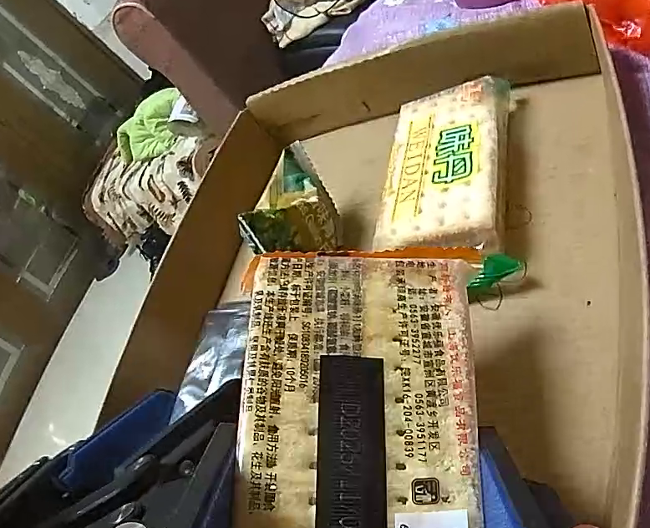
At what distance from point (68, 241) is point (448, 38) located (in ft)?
10.052

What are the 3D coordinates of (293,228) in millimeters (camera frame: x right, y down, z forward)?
(-12, -14, 204)

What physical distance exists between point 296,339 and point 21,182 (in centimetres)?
309.1

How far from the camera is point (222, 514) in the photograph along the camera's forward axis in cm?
9.1

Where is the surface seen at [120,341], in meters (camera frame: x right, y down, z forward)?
(-0.920, 0.334, 2.160)

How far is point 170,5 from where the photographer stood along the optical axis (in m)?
1.083

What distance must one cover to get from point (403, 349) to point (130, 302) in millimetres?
2385

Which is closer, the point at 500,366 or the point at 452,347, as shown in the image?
the point at 452,347

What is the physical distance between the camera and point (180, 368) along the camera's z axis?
242 mm

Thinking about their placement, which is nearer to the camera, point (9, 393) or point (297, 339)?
point (297, 339)

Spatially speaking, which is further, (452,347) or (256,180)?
(256,180)

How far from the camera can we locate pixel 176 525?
7.7 centimetres

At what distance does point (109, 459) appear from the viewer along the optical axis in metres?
0.178

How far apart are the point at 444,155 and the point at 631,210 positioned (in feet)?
0.268

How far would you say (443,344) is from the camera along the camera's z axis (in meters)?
0.120

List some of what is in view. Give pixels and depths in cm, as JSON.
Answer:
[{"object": "orange-edged cracker pack", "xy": [357, 478], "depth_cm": 10.2}]

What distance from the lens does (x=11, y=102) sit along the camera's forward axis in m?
2.510

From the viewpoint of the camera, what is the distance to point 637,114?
169 millimetres
